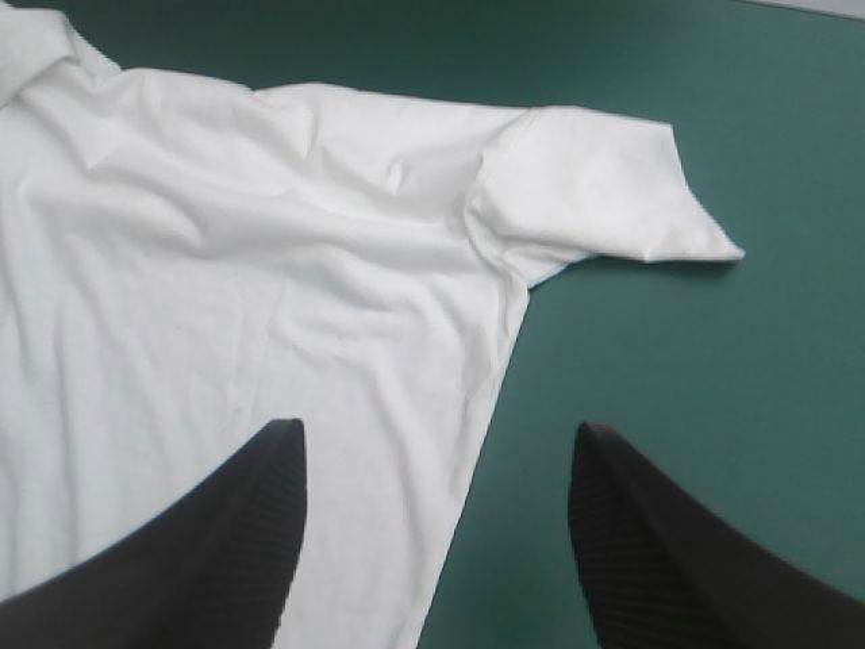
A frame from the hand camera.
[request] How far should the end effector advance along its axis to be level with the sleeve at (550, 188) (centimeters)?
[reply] The sleeve at (550, 188): 34.2 centimeters.
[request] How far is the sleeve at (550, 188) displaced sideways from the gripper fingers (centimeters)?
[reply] Just about 7.8 centimeters right.
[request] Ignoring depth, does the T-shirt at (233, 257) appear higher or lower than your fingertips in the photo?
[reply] The T-shirt at (233, 257) is higher in the photo.
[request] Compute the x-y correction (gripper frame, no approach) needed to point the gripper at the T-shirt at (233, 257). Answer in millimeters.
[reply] Go 138 millimeters left and 66 millimeters down.
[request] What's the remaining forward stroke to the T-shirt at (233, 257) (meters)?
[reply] I'd say 0.335 meters.
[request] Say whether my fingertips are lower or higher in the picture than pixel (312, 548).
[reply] In the picture, the fingertips appear higher than pixel (312, 548).
